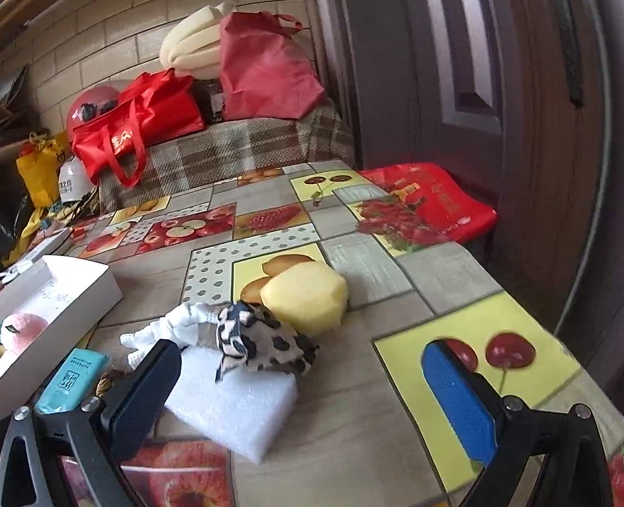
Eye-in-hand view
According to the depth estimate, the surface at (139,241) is 16.3 inches from the camera.
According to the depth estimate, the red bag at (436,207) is 22.9 inches from the camera.
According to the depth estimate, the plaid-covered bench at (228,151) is 27.3 inches from the camera.
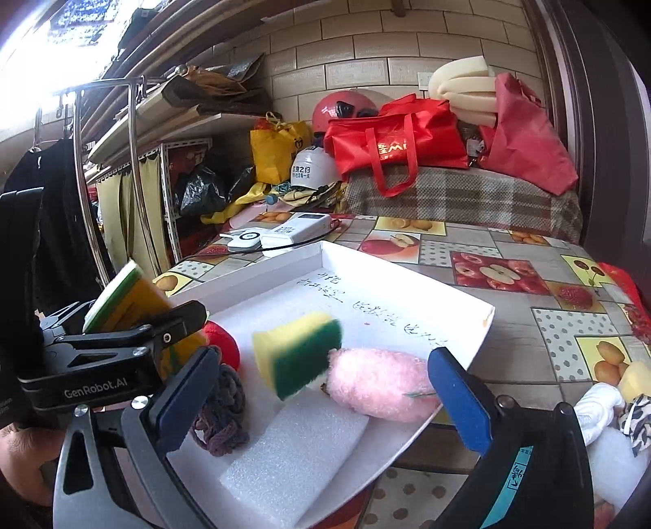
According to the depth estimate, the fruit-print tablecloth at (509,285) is 11.1 inches from the camera.
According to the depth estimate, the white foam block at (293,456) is 4.5 inches from the camera.
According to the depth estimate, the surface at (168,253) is 38.6 inches from the camera.
